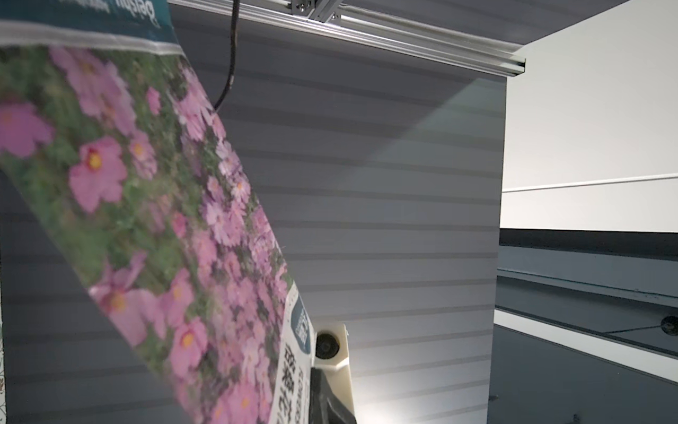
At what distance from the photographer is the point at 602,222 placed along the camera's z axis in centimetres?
172.6

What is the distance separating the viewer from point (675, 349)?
2.043 meters

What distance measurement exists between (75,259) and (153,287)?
0.061 ft

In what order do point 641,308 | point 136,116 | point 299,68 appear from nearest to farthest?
point 136,116
point 299,68
point 641,308

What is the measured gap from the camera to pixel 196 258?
9.8cm

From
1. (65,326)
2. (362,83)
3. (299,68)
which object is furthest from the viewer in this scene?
(362,83)

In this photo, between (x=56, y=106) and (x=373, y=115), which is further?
(x=373, y=115)

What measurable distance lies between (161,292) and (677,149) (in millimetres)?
1880

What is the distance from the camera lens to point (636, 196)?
1602 millimetres

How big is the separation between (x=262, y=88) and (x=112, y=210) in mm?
587

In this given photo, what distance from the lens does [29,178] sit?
2.36 inches

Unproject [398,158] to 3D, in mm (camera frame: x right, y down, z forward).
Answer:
(114, -95, 741)

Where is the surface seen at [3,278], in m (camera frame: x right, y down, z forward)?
(-0.475, 0.087, 0.447)

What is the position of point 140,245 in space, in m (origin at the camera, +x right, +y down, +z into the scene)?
(-0.047, 0.008, 0.079)

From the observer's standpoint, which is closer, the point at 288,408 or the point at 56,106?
the point at 56,106

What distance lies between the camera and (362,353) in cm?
69.9

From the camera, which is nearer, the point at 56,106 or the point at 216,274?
the point at 56,106

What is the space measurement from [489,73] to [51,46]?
885mm

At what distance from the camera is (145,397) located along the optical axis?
523mm

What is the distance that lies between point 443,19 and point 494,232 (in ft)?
1.396

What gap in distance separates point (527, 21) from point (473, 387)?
0.704 meters

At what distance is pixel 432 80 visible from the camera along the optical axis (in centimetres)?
77.7

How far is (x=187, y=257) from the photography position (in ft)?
0.311
